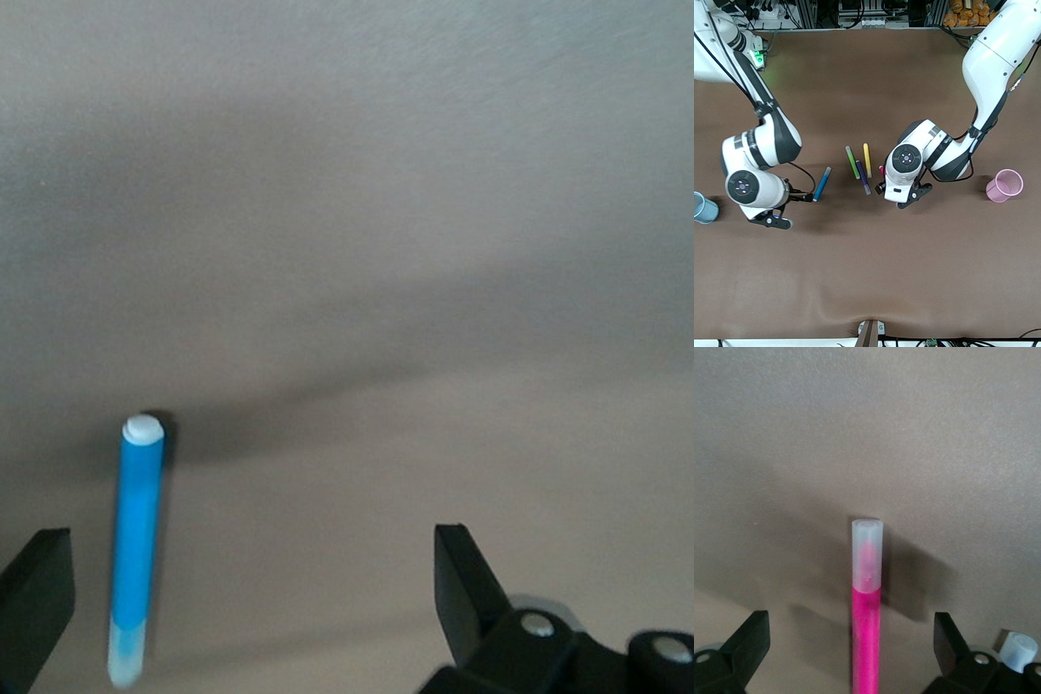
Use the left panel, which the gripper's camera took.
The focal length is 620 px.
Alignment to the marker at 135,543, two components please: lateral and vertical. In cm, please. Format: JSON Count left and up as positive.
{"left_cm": 5.1, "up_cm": -3.9}
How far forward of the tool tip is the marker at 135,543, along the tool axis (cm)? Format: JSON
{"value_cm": 7.4}
